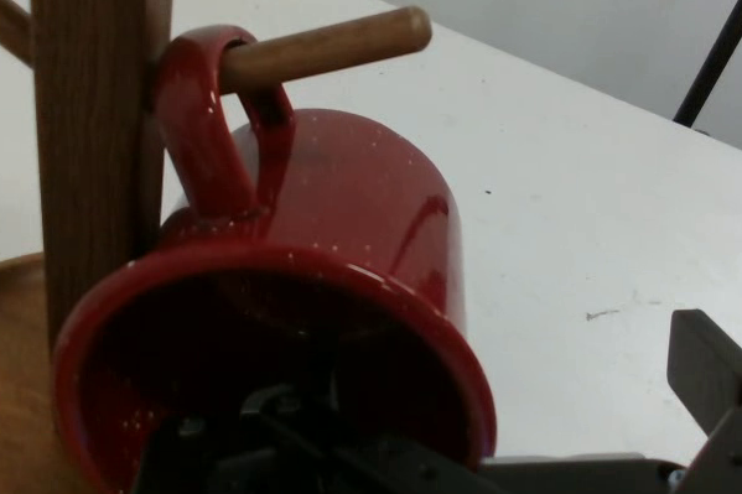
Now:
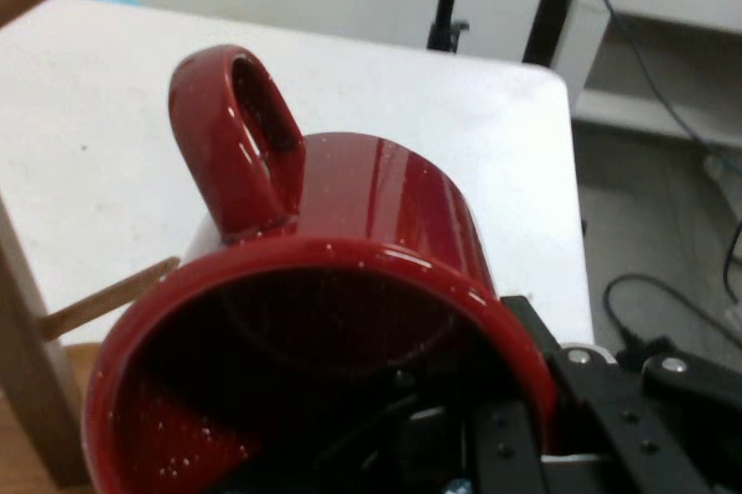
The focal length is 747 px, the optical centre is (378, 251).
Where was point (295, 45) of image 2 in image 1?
[522, 74]
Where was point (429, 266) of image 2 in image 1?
moved
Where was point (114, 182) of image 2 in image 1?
hidden
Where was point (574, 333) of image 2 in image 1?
out of view
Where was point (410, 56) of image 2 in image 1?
[656, 123]
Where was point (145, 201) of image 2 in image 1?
hidden
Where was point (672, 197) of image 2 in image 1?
out of view
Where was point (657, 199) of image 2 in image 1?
out of view
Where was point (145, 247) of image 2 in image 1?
hidden
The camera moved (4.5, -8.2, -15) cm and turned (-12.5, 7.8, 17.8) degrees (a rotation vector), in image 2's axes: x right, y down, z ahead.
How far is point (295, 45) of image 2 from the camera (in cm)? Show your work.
In image 1: (522, 74)
Lens distortion: small
With the camera's turn undone = (522, 74) rotated by (12.5, -7.8, -17.8) degrees = (336, -128)
Disparity in y = -128 − 45 = -173 px
Pixels from centre = -128 − 251 = -379 px
Depth = (focal length × move down − pixels from centre × move ahead) ÷ disparity = (747 × (-8.2) − (-379) × (-15)) ÷ (-173) = (-6125.4 − 5685) ÷ (-173) = -11810.4 ÷ (-173) = 68.3 cm
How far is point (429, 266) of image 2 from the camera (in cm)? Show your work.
In image 1: it moved, so can't triangulate
Depth ≈ 12.6 cm
